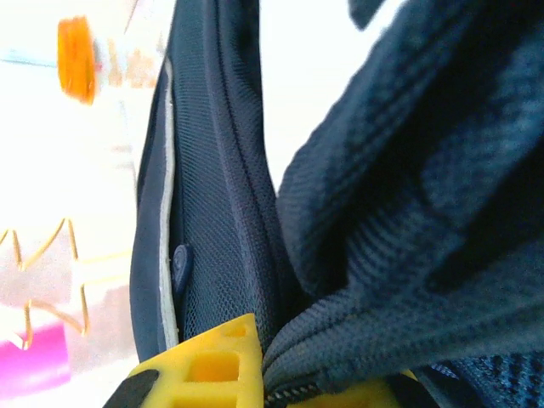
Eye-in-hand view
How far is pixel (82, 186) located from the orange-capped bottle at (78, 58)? roughly 31.3cm
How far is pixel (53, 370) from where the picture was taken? roughly 42.9cm
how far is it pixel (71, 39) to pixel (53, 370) roughly 40.6cm
